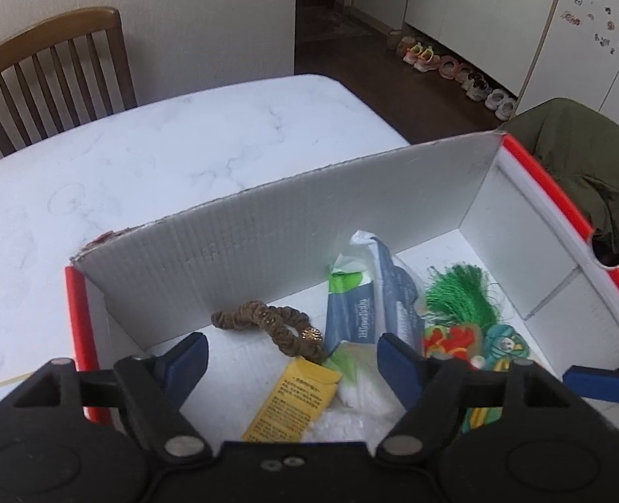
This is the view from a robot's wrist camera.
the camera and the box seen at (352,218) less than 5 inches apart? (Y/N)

N

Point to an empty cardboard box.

Can't see any empty cardboard box

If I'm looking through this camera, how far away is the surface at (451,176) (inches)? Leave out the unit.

8.7

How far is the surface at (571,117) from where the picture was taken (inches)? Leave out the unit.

17.1

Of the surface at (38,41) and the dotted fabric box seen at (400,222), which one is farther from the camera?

No dotted fabric box visible

